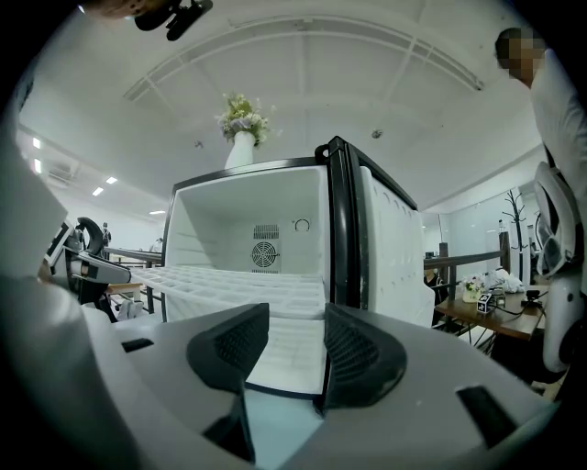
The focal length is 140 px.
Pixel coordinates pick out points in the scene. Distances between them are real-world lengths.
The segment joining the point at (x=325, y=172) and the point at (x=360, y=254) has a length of 15.1 centimeters.
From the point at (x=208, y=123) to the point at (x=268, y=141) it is 281.5 centimeters.
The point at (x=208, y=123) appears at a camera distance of 195.3 centimeters.
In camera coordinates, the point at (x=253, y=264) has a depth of 42.7 centimeters.
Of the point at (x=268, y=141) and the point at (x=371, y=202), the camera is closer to the point at (x=371, y=202).
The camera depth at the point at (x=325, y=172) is 22.3 centimeters.
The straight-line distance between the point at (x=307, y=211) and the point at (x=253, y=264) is 23.7 centimeters.
